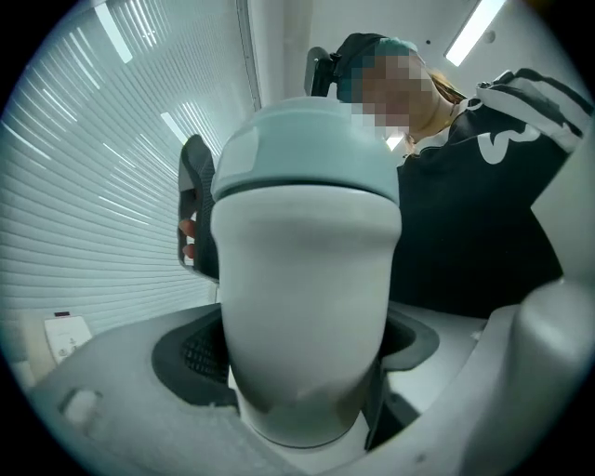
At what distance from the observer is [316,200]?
0.055 metres
